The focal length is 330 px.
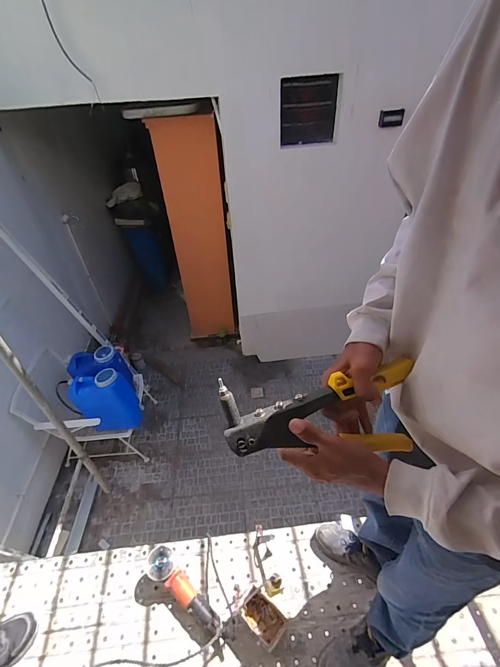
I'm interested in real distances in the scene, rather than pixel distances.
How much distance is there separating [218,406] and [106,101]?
200.5 centimetres

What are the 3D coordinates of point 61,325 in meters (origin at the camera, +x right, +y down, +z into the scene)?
(-1.325, -0.057, 2.293)

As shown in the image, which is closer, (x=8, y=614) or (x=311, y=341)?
(x=8, y=614)

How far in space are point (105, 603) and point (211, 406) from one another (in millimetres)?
1575

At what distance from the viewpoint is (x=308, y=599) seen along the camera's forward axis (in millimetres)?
1004

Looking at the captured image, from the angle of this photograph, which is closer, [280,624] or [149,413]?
[280,624]

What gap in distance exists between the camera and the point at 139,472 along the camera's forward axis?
217.6 centimetres

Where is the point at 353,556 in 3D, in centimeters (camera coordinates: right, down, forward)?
(32.3, 69.4, 102.0)

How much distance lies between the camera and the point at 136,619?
986 millimetres

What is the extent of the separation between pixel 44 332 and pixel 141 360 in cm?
80.0

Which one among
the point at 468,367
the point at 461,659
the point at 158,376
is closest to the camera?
the point at 468,367

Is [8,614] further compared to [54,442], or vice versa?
[54,442]

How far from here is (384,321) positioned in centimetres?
41.6

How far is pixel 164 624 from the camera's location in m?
0.967

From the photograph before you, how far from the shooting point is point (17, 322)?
2.007 m

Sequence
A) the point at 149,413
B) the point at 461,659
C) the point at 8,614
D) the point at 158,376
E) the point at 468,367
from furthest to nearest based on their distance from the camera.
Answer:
the point at 158,376 → the point at 149,413 → the point at 8,614 → the point at 461,659 → the point at 468,367

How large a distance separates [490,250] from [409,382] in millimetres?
202

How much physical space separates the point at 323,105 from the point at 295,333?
1586 millimetres

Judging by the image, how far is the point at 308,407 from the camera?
0.399 meters

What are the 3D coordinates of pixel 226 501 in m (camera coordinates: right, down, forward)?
(-0.145, 1.043, 2.034)

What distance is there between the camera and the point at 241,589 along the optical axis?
3.352 ft

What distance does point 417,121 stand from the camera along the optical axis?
281 mm

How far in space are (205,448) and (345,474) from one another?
206.4cm
